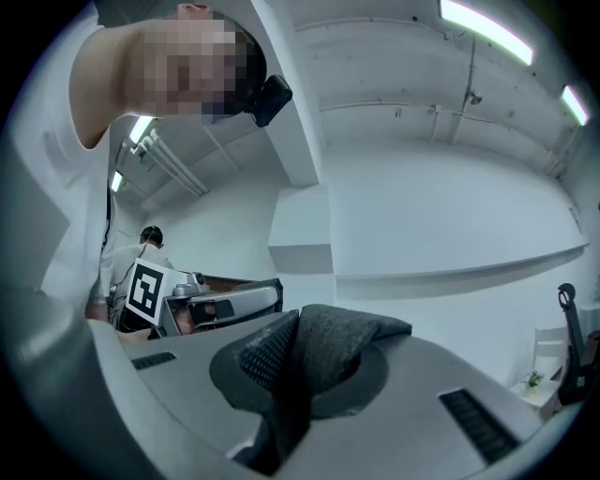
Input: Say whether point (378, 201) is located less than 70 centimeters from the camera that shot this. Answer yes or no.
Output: No
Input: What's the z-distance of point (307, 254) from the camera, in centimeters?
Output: Its depth is about 87.6 centimeters.
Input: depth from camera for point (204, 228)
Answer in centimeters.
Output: Roughly 162.4 centimeters.
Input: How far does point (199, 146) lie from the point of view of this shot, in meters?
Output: Its depth is about 1.597 meters.
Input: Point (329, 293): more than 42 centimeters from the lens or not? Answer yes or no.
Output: Yes
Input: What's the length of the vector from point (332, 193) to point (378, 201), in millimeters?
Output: They're about 396 millimeters apart.
